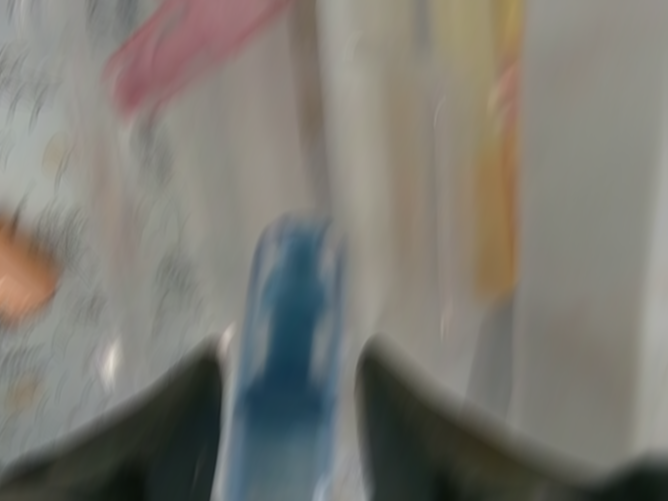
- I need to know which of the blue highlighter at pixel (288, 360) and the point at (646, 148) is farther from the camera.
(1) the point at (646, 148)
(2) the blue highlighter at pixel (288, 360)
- (2)
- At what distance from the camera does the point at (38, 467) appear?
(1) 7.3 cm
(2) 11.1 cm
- (1)
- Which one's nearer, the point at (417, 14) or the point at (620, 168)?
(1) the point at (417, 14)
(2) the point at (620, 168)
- (2)
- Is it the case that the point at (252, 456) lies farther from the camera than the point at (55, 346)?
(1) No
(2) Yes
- (1)
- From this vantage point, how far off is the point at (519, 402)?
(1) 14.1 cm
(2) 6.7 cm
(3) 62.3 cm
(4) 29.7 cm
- (1)
